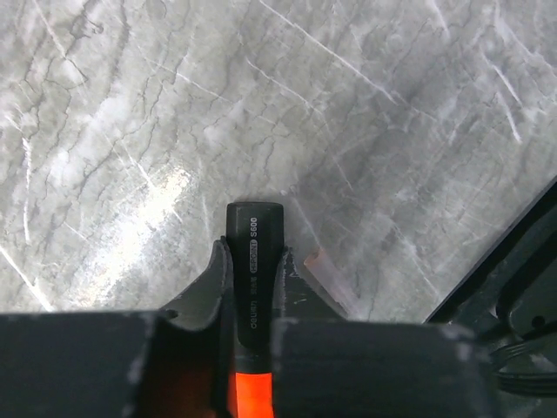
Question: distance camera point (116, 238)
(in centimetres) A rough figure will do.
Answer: 15 cm, roughly.

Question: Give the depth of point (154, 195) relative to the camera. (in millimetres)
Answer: 151 mm, roughly.

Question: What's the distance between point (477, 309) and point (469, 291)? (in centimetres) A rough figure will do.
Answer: The distance is about 1 cm.

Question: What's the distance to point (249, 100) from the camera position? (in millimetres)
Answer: Estimated at 145 mm.

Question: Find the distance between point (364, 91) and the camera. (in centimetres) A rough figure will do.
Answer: 14 cm, roughly.

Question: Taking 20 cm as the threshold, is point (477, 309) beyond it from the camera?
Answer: no

